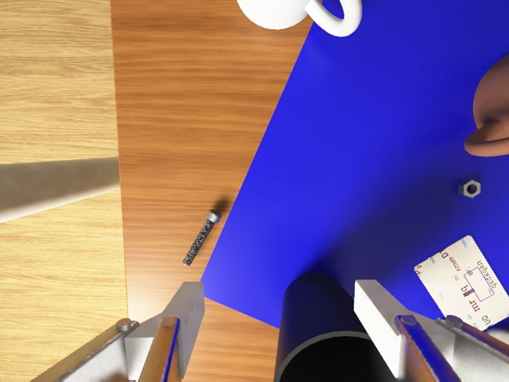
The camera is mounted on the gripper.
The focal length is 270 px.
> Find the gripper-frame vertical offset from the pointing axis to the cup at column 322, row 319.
3.4 centimeters down.
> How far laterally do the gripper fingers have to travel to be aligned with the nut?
16.7 centimeters right.
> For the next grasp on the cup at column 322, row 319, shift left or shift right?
Right.
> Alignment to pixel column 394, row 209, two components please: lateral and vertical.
10.7 centimeters right, then 1.6 centimeters up.
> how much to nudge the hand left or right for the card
17.2 centimeters right.
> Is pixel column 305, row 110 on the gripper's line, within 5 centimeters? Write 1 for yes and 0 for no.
0
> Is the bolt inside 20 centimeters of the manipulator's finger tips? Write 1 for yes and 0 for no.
1
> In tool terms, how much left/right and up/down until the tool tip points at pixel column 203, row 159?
5.5 centimeters left, then 5.8 centimeters up.
